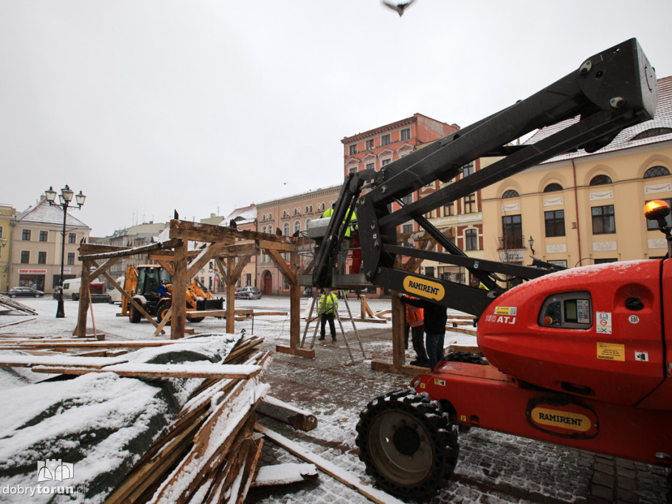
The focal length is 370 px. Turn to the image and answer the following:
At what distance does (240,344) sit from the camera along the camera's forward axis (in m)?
5.09

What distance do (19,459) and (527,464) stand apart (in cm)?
402

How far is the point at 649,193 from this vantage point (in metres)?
23.4

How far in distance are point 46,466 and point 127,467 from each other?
420 mm

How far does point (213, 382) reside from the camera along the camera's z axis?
145 inches

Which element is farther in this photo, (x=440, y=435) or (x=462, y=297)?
(x=462, y=297)

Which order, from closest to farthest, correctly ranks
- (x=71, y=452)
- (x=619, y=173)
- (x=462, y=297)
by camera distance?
(x=71, y=452)
(x=462, y=297)
(x=619, y=173)

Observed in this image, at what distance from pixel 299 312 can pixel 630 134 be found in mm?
28024

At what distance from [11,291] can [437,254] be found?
175 feet

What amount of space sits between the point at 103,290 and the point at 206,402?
4200 cm

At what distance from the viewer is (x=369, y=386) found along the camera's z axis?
241 inches

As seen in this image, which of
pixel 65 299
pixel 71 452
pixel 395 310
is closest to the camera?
pixel 71 452

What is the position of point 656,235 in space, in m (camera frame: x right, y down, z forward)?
(20.51, -1.08, 23.11)

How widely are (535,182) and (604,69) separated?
2850 centimetres

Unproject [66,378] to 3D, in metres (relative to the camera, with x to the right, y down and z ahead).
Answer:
(-2.29, 1.07, 3.20)

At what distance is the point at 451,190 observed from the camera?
3.41m

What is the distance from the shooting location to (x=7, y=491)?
196 centimetres

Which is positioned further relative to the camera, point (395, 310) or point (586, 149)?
point (395, 310)

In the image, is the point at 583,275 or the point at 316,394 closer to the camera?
the point at 583,275

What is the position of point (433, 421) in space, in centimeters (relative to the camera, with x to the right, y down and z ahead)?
(77, 135, 291)

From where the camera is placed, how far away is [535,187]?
1081 inches

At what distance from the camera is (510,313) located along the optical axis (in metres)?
2.70

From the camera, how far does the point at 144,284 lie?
1803 centimetres
